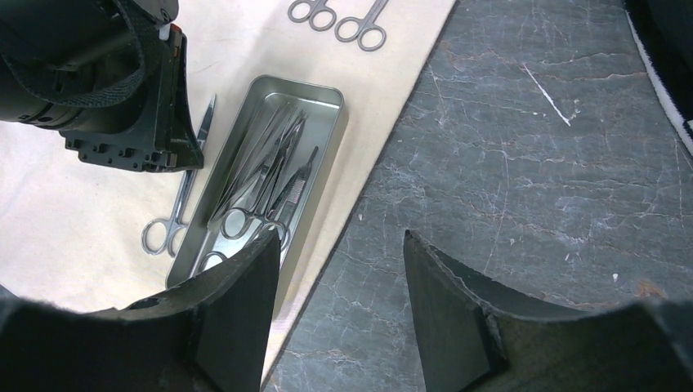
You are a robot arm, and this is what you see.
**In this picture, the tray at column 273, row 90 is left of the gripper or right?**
The answer is left.

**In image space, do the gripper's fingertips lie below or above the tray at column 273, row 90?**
In the 2D image, the gripper's fingertips are below the tray at column 273, row 90.

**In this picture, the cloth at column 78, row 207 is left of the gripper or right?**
The answer is left.

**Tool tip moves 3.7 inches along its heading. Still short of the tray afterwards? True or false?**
True.

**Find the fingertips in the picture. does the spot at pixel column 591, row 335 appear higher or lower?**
The spot at pixel column 591, row 335 is lower in the picture.

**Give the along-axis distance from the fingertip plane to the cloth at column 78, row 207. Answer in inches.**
I'd say 4.8 inches.

